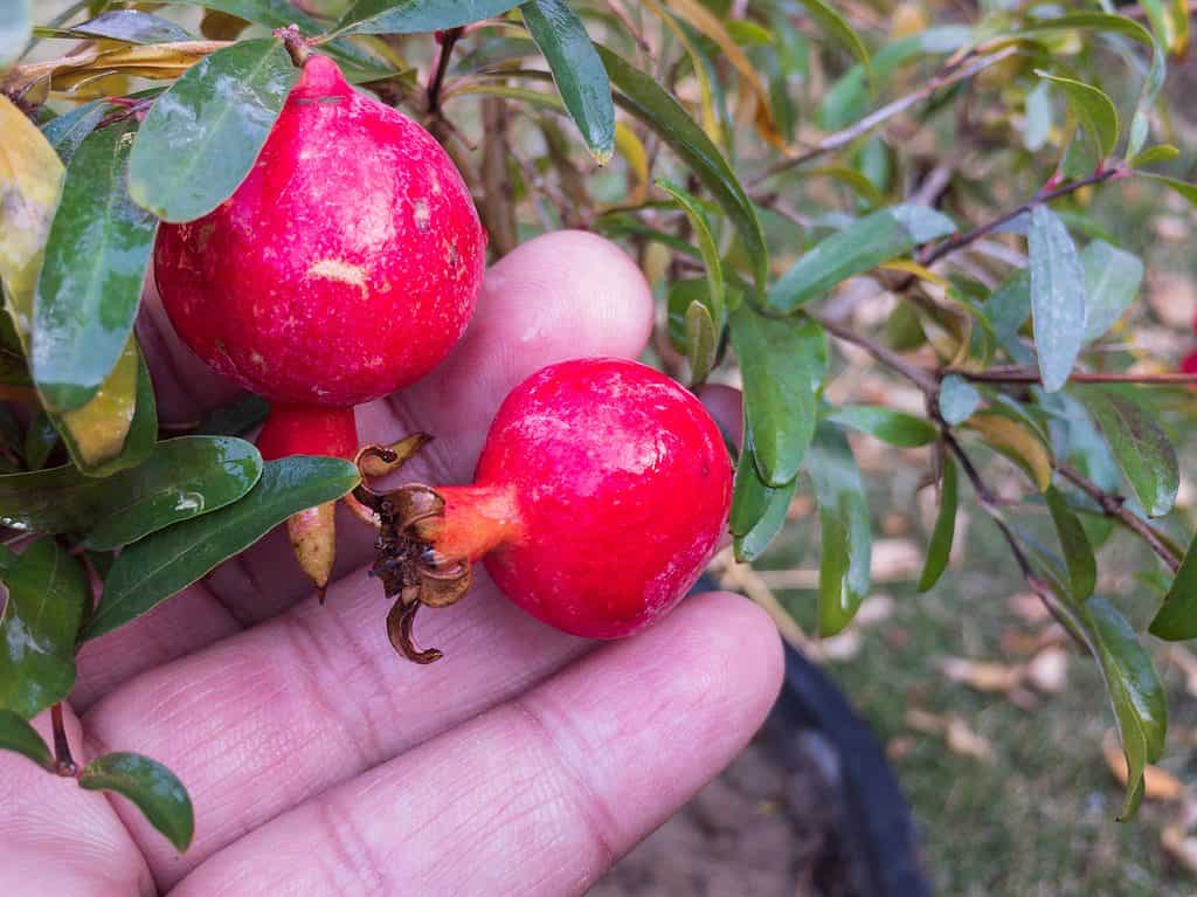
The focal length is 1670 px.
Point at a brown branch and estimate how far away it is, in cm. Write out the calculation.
Location: (886, 112)
Opposite edges: (749, 185), (1012, 46)
Span in the image = √((1012 − 749)² + (185 − 46)²) = 297 px
Real span ≈ 4.7 cm
Distance = focal length × real span ÷ span in the image = 1670 × 4.7 ÷ 297 = 26.4 cm
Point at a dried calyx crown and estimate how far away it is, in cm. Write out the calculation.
Location: (408, 544)
Opposite edges: (389, 448), (433, 661)
Span in the image = √((433 − 389)² + (661 − 448)²) = 217 px
Real span ≈ 2.7 cm
Distance = focal length × real span ÷ span in the image = 1670 × 2.7 ÷ 217 = 20.8 cm
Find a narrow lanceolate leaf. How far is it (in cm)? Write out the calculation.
Location: (89, 271)
Opposite edges: (62, 411), (117, 123)
Span in the image = √((117 − 62)² + (411 − 123)²) = 293 px
Real span ≈ 3.2 cm
Distance = focal length × real span ÷ span in the image = 1670 × 3.2 ÷ 293 = 18.2 cm
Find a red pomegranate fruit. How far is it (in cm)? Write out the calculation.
Location: (327, 270)
Opposite edges: (305, 568), (369, 98)
Span in the image = √((369 − 305)² + (568 − 98)²) = 474 px
Real span ≈ 5.7 cm
Distance = focal length × real span ÷ span in the image = 1670 × 5.7 ÷ 474 = 20.1 cm
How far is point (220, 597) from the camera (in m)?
0.265
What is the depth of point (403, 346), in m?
0.205
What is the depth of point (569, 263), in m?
0.253
